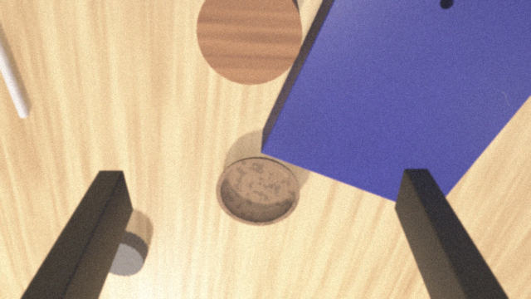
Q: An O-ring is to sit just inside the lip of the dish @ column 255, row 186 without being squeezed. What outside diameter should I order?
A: about 1.8 inches
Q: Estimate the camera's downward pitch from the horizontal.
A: about 59 degrees
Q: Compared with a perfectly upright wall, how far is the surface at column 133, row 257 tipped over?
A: about 90 degrees
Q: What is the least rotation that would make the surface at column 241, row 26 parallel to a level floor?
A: about 0 degrees
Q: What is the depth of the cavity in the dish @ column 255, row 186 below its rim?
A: about 0.2 inches
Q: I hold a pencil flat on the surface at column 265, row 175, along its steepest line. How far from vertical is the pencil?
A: about 90 degrees
